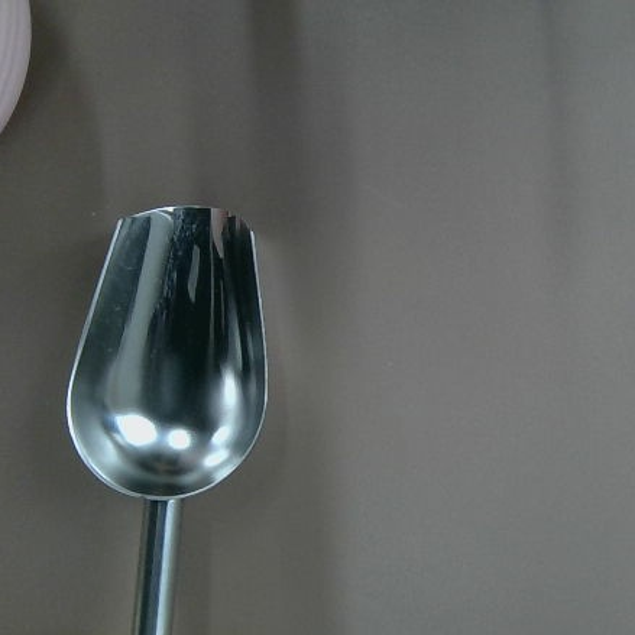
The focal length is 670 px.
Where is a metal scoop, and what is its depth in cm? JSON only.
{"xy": [168, 379], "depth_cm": 33.4}
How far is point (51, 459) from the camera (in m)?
0.373
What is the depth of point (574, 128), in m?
0.351
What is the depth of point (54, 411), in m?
0.370
